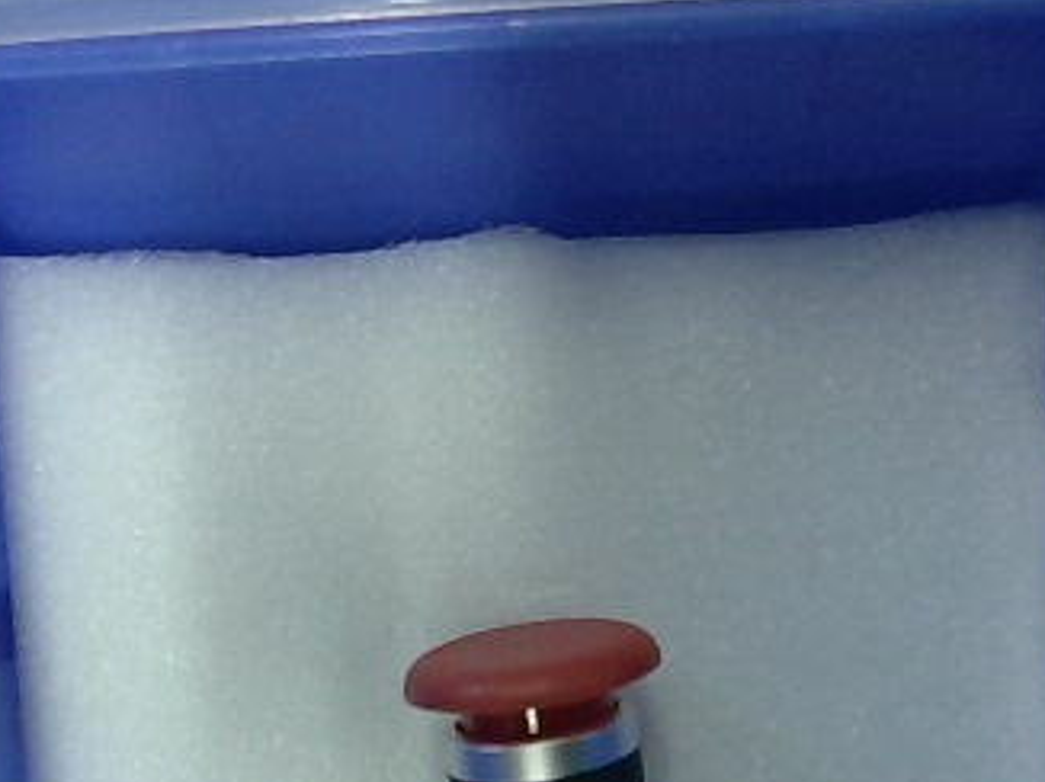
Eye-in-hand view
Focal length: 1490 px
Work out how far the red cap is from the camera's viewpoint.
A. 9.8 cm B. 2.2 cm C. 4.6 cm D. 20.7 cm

D.

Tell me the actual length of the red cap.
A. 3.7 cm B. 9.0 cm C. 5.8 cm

A.

